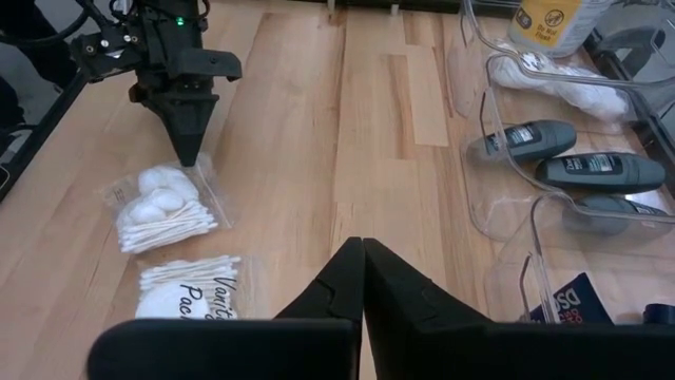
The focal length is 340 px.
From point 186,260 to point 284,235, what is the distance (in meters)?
0.091

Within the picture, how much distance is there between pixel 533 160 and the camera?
14.95 inches

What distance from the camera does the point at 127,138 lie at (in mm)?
392

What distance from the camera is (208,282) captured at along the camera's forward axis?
28.5 centimetres

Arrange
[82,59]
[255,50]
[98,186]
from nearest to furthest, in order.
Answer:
[82,59] → [98,186] → [255,50]

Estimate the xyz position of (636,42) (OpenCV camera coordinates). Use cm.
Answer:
(44.1, -21.8, 49.5)

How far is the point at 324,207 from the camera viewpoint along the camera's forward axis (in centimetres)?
35.5

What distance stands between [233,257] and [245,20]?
40.3cm

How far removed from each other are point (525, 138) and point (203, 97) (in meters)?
0.341

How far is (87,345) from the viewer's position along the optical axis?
272 mm

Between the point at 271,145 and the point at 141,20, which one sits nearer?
the point at 141,20

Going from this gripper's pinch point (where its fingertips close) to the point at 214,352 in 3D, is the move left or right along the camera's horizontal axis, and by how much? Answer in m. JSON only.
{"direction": "left", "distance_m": 0.023}

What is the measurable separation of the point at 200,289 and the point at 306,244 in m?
0.102

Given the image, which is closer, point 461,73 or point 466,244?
point 466,244

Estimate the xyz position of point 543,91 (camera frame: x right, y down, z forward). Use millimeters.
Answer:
(286, -138, 464)

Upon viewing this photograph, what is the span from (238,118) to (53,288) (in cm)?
24.9

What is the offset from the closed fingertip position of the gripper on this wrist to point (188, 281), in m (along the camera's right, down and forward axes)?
(-0.133, 0.056, 0.175)

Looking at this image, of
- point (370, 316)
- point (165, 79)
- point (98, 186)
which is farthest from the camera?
point (98, 186)

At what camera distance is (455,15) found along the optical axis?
580 millimetres

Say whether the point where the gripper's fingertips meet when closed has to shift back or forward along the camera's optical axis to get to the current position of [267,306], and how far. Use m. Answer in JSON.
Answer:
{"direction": "forward", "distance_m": 0.187}

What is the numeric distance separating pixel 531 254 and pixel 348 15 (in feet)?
1.582

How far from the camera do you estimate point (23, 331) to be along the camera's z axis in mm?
275

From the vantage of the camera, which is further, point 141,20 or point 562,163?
point 562,163

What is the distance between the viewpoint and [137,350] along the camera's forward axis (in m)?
0.034

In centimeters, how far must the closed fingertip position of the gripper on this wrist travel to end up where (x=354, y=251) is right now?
1.7

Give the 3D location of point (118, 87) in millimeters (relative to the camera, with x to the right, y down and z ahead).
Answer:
(-281, -137, 440)

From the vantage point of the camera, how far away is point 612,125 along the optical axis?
44.3 centimetres
